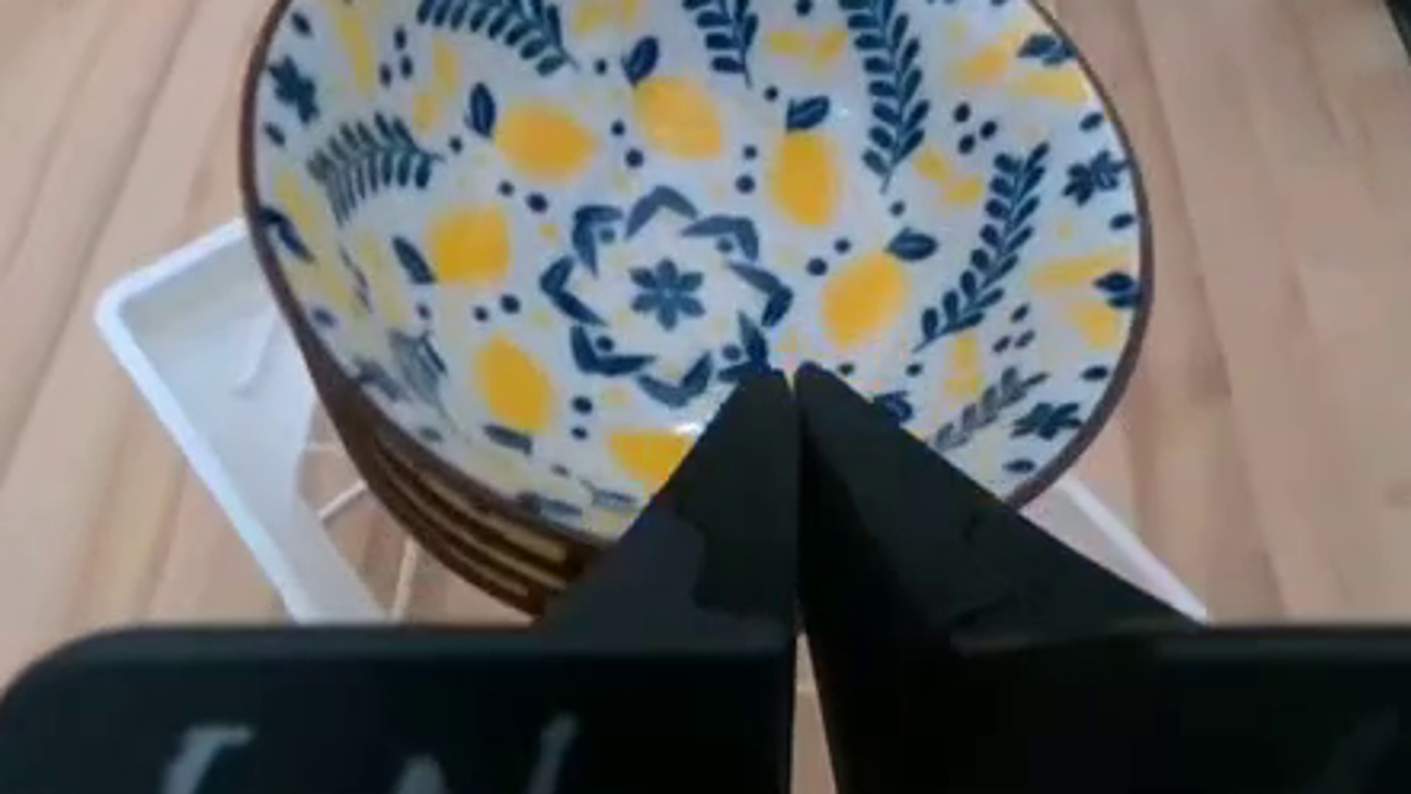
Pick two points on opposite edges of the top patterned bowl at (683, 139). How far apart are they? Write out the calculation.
Actual size: about 12.1 cm
Edges: (249, 219), (1122, 137)
Size in pixels = sqrt((1122 - 249)^2 + (219 - 137)^2) = 877 px
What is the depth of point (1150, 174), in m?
0.467
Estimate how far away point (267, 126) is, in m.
0.130
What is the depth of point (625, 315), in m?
0.176
